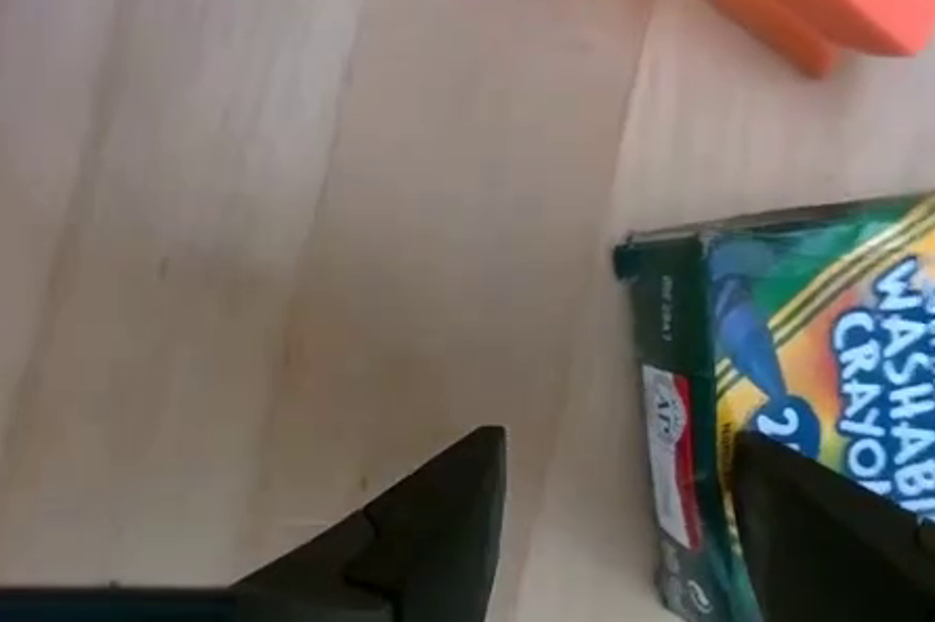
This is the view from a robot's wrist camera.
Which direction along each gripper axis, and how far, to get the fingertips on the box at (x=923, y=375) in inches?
2.1 inches to the right, 0.4 inches up, 0.4 inches forward
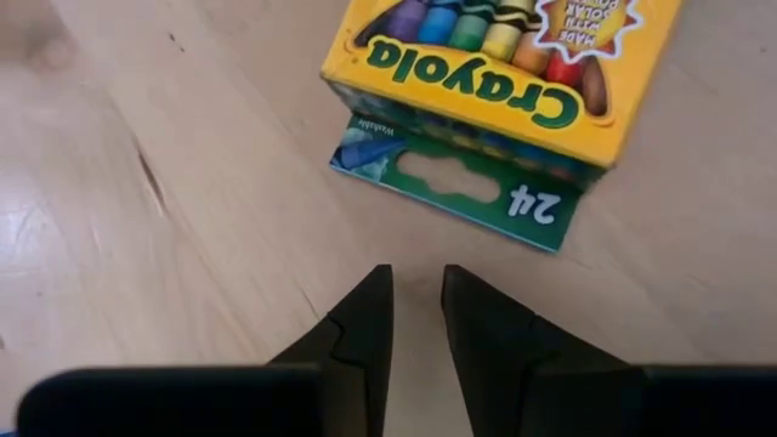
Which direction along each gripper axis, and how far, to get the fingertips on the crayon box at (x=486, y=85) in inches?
0.3 inches to the right, 2.1 inches up, 0.6 inches back
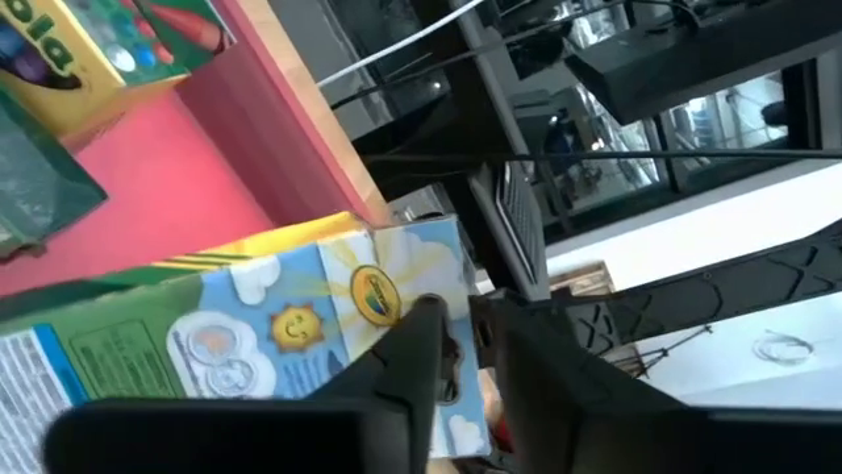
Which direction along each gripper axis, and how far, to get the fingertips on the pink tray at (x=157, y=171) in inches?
6.0 inches to the left, 0.5 inches up, 5.0 inches forward
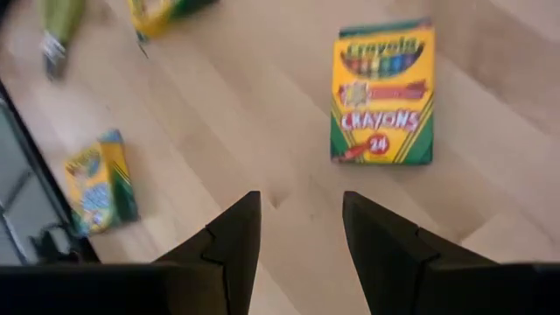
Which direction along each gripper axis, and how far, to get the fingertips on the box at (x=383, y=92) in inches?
2.6 inches to the right, 1.0 inches up, 4.6 inches forward
